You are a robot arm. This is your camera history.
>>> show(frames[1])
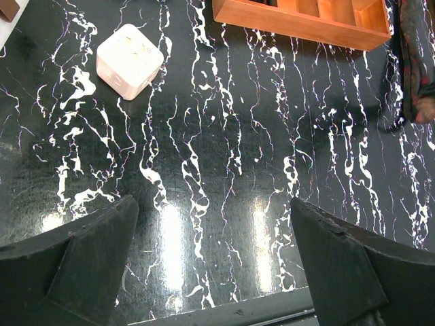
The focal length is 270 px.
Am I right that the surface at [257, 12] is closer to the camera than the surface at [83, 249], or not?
No
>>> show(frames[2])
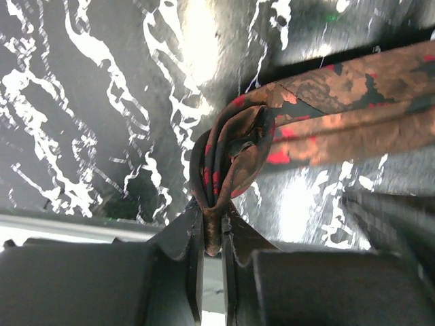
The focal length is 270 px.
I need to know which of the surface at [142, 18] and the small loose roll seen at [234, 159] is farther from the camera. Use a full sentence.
Given the surface at [142, 18] and the small loose roll seen at [234, 159], the farther one from the lens is the surface at [142, 18].
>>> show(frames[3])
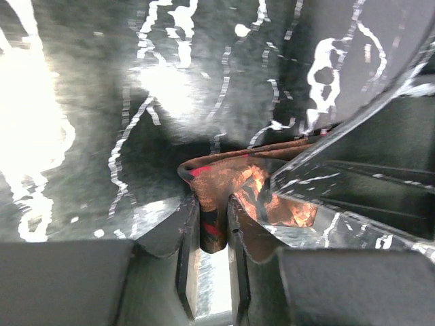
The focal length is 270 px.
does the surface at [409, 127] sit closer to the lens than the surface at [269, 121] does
Yes
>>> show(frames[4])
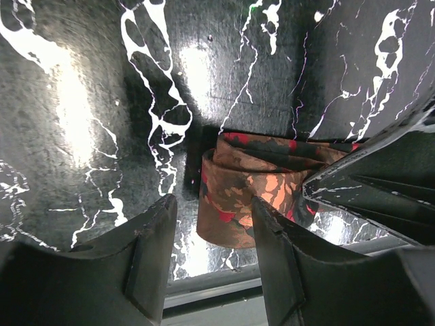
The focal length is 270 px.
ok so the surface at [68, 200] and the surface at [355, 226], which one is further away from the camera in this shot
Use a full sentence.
Ranking the surface at [68, 200] and the surface at [355, 226] by depth, the farther comes out as the surface at [355, 226].
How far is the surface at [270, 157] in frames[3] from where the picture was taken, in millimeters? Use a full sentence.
The range from the camera to the surface at [270, 157] in frames[3] is 157 millimeters.
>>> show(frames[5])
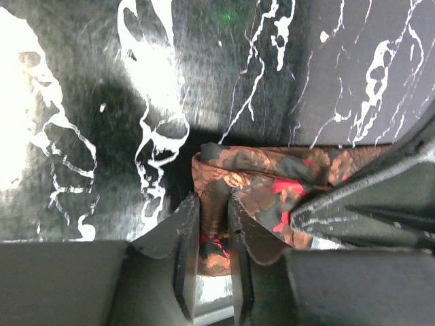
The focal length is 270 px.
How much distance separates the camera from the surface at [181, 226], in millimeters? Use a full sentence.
Measured from the camera, the surface at [181, 226] is 94 millimeters away.
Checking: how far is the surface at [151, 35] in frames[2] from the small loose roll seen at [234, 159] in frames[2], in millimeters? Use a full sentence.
The vector from the surface at [151, 35] in frames[2] to the small loose roll seen at [234, 159] in frames[2] has a length of 101 millimeters.
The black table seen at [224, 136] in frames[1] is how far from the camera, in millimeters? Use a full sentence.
Measured from the camera, the black table seen at [224, 136] in frames[1] is 389 millimeters away.
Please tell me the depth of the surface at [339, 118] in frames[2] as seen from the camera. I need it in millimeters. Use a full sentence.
Measured from the camera, the surface at [339, 118] in frames[2] is 163 millimeters away.
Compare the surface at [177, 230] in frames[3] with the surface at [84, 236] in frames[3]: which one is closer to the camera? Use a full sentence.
Of the surface at [177, 230] in frames[3] and the surface at [84, 236] in frames[3], the camera is closer to the surface at [177, 230] in frames[3].
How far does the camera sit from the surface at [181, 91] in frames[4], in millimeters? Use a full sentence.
The estimated depth of the surface at [181, 91] in frames[4] from the camera is 157 millimeters.
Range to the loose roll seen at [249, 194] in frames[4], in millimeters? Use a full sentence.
Along the camera's viewing axis, the loose roll seen at [249, 194] in frames[4] is 154 millimeters out.
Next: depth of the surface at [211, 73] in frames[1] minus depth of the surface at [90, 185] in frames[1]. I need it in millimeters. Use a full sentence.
The surface at [211, 73] in frames[1] is more remote from the camera than the surface at [90, 185] in frames[1] by 84 millimeters.
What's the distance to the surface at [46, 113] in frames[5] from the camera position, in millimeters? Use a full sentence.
Relative to the camera, the surface at [46, 113] in frames[5] sits at a depth of 111 millimeters.
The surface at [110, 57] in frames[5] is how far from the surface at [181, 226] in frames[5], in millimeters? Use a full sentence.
The distance from the surface at [181, 226] in frames[5] to the surface at [110, 57] in frames[5] is 78 millimeters.
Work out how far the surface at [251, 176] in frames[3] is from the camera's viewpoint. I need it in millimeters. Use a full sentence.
Relative to the camera, the surface at [251, 176] in frames[3] sits at a depth of 146 millimeters.
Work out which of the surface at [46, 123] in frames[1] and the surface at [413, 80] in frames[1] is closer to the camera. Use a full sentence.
Checking the surface at [46, 123] in frames[1] against the surface at [413, 80] in frames[1], the one with less depth is the surface at [46, 123] in frames[1].
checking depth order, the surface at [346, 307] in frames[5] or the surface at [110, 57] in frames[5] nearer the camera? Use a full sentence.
Between the surface at [346, 307] in frames[5] and the surface at [110, 57] in frames[5], the lens is nearest to the surface at [346, 307] in frames[5].
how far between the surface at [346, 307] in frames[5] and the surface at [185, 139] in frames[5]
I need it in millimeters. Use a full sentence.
The segment joining the surface at [346, 307] in frames[5] and the surface at [185, 139] in frames[5] has a length of 123 millimeters.
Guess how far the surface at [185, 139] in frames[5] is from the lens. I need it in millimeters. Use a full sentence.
The range from the camera to the surface at [185, 139] in frames[5] is 144 millimeters.
